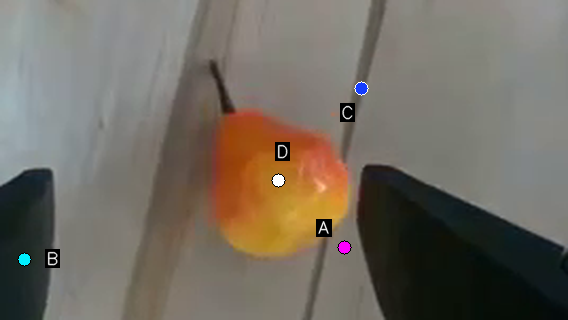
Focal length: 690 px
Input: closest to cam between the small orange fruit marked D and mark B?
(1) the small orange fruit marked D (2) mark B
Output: (2)
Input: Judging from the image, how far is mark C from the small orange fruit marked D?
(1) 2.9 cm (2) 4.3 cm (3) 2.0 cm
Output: (2)
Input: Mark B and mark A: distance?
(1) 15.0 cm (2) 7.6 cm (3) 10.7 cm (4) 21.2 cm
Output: (3)
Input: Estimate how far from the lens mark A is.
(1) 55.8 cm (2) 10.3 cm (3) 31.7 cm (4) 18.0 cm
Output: (4)
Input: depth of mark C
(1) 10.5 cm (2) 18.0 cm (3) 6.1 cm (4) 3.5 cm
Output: (2)
